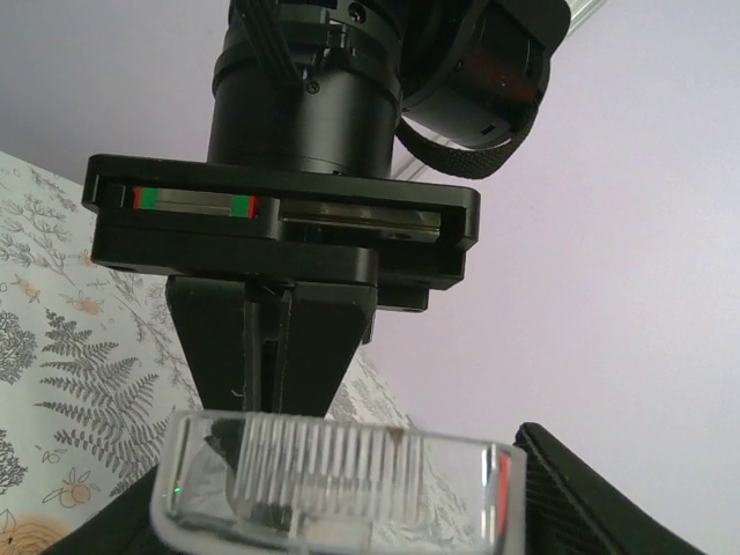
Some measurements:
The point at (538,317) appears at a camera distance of 71cm.
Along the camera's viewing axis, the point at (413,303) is 17cm out.
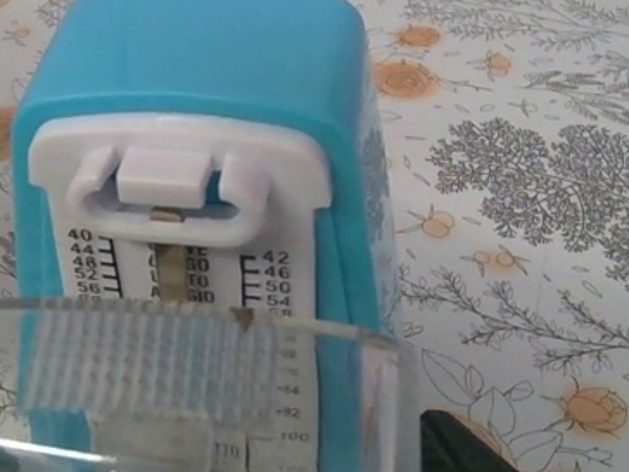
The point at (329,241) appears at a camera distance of 8cm.
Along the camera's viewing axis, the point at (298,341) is 7cm out.
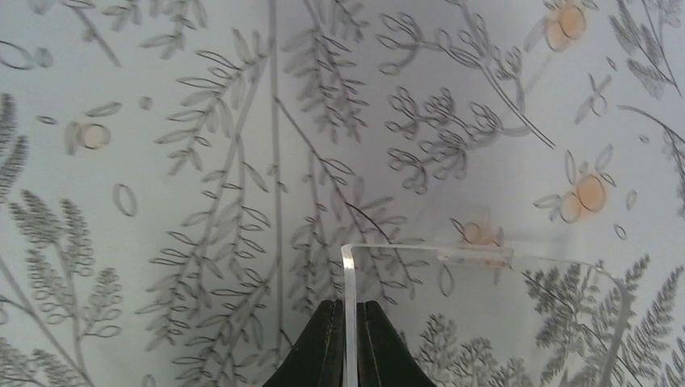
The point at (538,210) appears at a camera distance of 11cm.
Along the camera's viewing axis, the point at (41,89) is 8cm out.
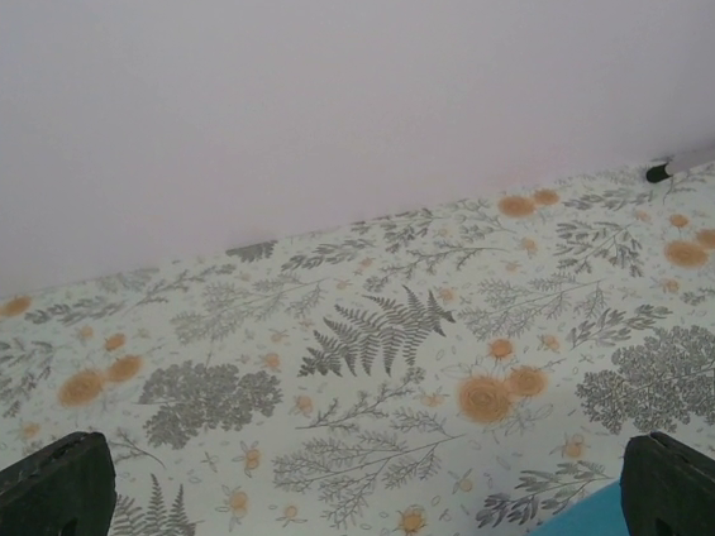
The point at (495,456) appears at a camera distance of 42cm.
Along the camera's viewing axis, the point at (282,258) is 61cm out.
